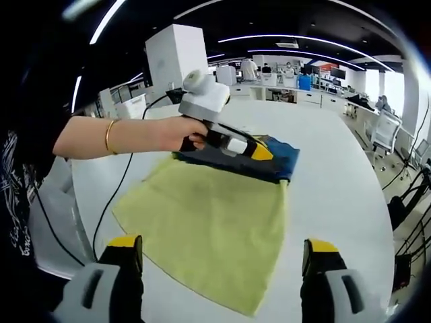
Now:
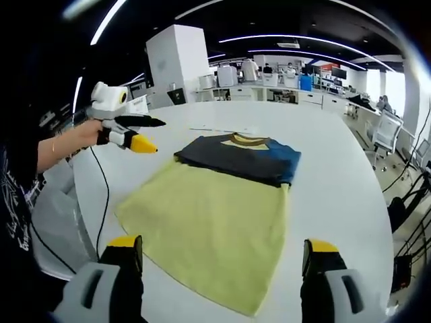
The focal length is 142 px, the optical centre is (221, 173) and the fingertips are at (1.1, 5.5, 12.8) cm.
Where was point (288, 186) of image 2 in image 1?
[287, 182]
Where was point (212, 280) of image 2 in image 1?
[210, 279]
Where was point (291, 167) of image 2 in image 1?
[290, 164]
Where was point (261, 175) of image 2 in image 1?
[259, 172]
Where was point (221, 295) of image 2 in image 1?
[218, 293]
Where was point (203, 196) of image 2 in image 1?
[201, 193]
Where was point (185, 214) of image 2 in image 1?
[183, 211]
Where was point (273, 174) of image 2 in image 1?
[271, 170]
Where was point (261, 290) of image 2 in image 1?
[259, 289]
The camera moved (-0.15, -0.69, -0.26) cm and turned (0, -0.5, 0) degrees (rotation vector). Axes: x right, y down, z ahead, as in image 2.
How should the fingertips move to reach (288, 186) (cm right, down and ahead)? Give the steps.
In image 1: (287, 182)
Lens distortion: small
Without the rotation = (287, 182) rotated by (0, 0.5, 0) degrees = (289, 182)
Parallax in y = 182 - 186 = -4 px, too small to triangulate
Estimated depth ≈ 26.1 cm
Right of the camera ≈ 13.4 cm
Down from the camera ≈ 2.6 cm
Offset = (right, down, depth) - fingertips = (13.4, 2.6, 26.1) - (1.1, 5.5, 12.8) = (12.3, -2.9, 13.3) cm
If I closed now, would that point be between the fingertips? no
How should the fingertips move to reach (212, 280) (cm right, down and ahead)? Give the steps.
In image 1: (210, 279)
Lens distortion: too large to triangulate
Estimated depth ≈ 15.2 cm
Right of the camera ≈ -1.2 cm
Down from the camera ≈ 14.7 cm
Offset = (right, down, depth) - fingertips = (-1.2, 14.7, 15.2) - (1.1, 5.5, 12.8) = (-2.3, 9.2, 2.4) cm
If I closed now, would that point be between the fingertips? no
